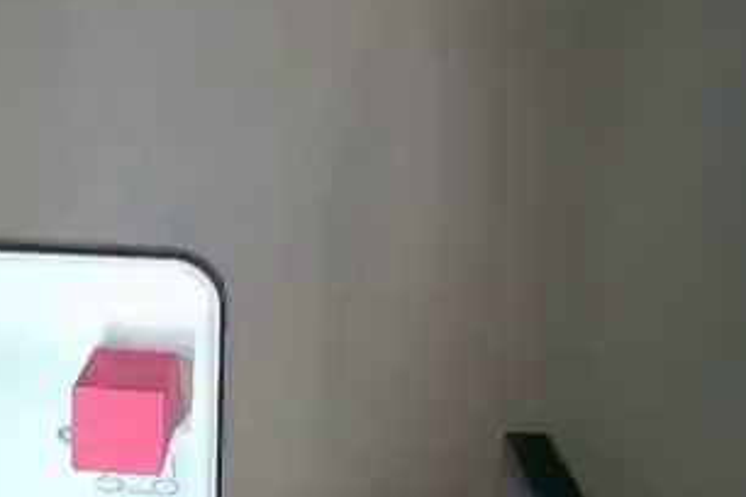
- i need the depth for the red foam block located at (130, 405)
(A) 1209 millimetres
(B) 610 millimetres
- (B) 610 millimetres
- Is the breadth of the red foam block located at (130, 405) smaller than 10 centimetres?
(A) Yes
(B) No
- (A) Yes
